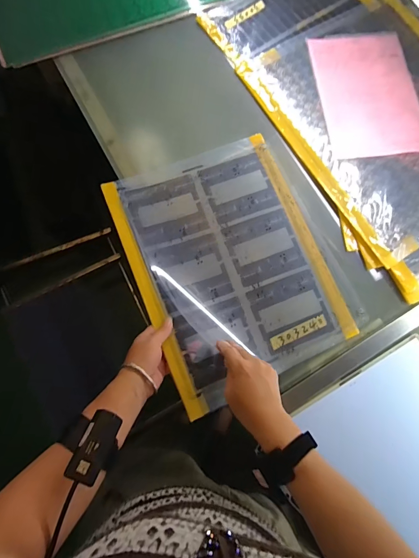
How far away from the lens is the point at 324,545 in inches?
14.81

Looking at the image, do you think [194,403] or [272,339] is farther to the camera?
[272,339]

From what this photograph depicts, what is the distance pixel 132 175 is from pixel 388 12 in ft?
2.167

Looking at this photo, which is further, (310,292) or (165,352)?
(310,292)

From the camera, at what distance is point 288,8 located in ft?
2.264

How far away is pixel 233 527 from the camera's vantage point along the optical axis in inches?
15.02

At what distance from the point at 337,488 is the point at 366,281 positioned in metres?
0.366

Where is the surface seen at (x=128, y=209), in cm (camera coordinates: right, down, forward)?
(-14.8, -13.3, 60.7)

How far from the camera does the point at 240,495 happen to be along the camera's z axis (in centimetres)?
50.5

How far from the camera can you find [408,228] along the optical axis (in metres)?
0.629

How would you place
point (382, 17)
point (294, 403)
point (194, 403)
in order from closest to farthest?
1. point (194, 403)
2. point (294, 403)
3. point (382, 17)

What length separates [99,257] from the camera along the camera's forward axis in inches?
44.06

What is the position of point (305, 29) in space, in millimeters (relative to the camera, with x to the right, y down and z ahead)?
(212, -555, 680)

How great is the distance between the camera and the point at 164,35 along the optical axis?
64.5 cm

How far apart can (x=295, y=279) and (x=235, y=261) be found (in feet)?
0.381

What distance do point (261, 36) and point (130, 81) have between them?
0.306 metres

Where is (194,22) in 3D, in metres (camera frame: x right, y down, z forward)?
(-0.031, -0.552, 0.663)

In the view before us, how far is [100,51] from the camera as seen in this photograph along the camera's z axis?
2.127 ft

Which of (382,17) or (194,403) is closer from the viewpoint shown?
(194,403)

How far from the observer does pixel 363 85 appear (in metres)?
0.671

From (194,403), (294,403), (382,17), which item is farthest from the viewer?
(382,17)

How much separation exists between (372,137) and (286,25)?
1.050 ft

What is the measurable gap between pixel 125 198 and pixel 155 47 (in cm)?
33.1
